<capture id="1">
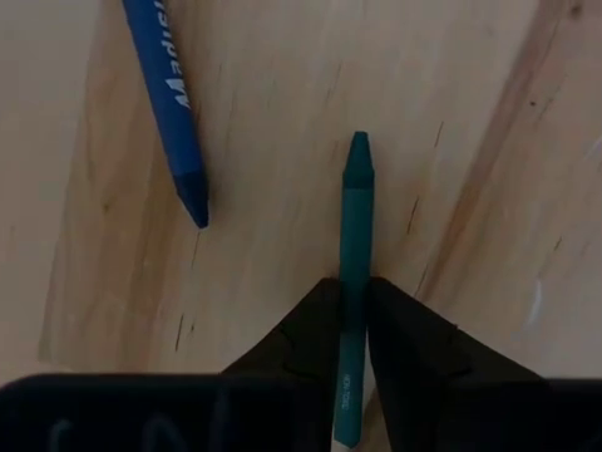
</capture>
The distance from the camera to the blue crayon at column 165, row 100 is three inches.
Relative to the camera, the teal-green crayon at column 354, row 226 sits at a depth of four inches.
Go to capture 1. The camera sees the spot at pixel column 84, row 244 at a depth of four inches.
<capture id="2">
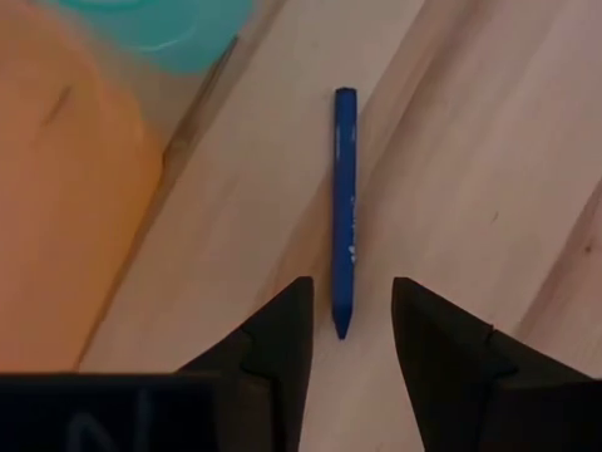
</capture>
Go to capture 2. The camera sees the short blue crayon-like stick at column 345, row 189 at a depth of six inches.
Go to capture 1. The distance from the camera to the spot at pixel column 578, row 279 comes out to four inches.
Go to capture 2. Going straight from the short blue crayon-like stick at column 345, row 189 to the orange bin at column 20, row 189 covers four inches.
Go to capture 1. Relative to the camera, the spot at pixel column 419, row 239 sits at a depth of four inches.
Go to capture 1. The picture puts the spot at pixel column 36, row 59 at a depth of three inches.
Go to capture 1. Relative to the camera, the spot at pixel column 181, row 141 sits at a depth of three inches.
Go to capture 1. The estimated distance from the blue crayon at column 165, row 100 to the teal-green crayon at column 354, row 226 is two inches.
